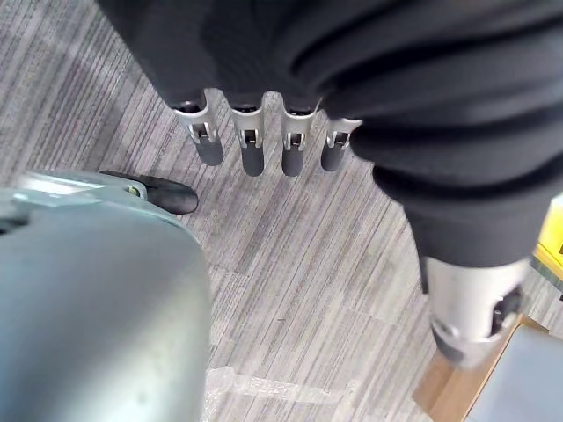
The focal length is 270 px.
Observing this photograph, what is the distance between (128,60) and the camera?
19.63 inches

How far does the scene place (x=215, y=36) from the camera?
0.213 feet

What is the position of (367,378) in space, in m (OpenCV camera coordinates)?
(0.263, 0.494, 0.915)

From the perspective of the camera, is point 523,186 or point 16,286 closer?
point 523,186

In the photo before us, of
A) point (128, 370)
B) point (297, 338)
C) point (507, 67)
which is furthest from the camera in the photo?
point (297, 338)

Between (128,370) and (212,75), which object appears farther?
(128,370)

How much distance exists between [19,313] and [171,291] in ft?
0.202

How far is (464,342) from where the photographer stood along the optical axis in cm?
9.5

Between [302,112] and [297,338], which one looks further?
[297,338]

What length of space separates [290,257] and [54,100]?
1.857 feet

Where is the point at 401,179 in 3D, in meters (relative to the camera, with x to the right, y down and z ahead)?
(0.031, -0.014, 0.076)

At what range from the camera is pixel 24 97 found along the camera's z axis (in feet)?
1.521

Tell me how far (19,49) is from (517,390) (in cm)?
149.9

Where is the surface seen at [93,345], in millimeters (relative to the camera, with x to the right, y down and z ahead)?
(-71, 42, 101)

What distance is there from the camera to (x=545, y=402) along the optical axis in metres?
0.811

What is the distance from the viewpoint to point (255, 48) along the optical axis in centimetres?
6.4

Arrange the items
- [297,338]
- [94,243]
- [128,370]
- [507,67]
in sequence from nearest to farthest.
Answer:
[507,67] → [128,370] → [94,243] → [297,338]

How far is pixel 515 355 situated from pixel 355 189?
31.62 inches

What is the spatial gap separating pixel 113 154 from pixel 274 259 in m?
0.412

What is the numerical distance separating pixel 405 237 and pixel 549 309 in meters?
0.656

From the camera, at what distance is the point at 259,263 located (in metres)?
0.691

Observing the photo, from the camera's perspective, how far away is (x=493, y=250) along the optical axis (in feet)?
0.221

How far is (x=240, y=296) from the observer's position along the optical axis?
0.690m
